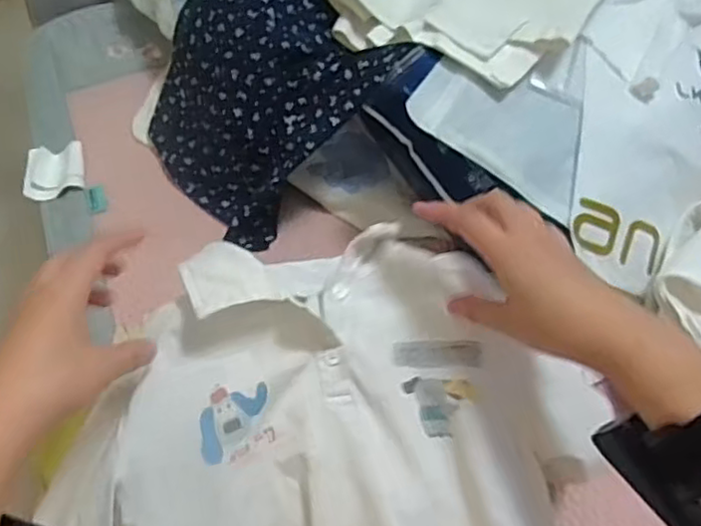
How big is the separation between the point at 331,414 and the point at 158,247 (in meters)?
0.304

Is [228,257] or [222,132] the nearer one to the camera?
[228,257]

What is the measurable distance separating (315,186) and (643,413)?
404 millimetres

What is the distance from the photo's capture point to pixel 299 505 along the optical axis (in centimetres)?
45.4

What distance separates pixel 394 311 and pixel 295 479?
142 mm

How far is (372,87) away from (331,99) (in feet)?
0.133

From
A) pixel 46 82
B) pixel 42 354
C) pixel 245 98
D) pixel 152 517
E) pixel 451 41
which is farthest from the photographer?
pixel 46 82

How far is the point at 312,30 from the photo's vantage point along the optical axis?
2.204 ft

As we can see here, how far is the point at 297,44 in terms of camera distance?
0.664 metres

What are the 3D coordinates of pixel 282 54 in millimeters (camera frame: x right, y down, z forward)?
(-70, -211, 663)

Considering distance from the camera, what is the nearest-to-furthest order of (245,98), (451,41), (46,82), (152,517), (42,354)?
(42,354) → (152,517) → (451,41) → (245,98) → (46,82)

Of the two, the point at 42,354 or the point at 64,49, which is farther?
the point at 64,49

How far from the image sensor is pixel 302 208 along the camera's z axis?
71.7cm

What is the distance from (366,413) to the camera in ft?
1.559

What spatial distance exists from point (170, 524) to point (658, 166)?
492 mm

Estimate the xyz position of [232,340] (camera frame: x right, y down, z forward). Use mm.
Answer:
(-83, 53, 461)

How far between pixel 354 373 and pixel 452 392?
6.8cm

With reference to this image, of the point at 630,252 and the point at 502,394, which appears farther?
the point at 630,252

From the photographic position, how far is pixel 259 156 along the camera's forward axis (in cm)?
69.0

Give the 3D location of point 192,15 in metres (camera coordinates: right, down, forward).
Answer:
(-0.171, -0.268, 0.695)

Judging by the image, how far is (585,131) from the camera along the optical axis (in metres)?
0.593

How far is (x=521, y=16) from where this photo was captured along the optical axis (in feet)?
1.971

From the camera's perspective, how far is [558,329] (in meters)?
0.418
